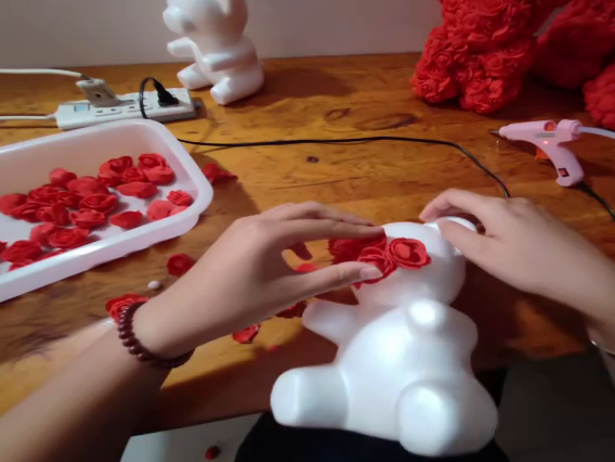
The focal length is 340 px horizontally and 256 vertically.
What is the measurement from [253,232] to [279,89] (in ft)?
1.486

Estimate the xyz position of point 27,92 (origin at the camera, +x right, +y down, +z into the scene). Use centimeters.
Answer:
(-43.3, -29.0, 55.8)

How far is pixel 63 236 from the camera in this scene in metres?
0.368

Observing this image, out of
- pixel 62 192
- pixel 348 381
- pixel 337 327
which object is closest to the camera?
pixel 348 381

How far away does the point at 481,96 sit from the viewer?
1.445 ft

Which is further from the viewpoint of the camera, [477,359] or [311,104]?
[311,104]

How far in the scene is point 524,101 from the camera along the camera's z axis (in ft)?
1.568

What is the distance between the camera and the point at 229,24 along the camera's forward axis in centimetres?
41.3

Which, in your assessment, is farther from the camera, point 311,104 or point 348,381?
point 311,104

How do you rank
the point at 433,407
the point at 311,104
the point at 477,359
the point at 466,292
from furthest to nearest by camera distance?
1. the point at 311,104
2. the point at 466,292
3. the point at 477,359
4. the point at 433,407

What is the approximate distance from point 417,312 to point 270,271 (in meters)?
0.091

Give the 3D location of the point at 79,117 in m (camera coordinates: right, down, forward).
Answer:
(-0.299, -0.202, 0.471)

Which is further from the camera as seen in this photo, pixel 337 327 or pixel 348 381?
pixel 337 327

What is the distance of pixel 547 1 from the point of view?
326mm

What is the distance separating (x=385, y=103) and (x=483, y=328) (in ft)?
1.421

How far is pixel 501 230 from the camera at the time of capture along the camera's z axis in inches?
8.50

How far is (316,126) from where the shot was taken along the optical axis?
1.561 ft

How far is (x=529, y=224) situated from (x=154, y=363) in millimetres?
242

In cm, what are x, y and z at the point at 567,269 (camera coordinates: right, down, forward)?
(15.8, 3.1, 19.5)

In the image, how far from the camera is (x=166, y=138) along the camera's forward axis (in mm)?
370

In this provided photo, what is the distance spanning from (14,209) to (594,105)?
755 mm

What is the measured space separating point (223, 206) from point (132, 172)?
11.7 cm

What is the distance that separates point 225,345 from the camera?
314mm
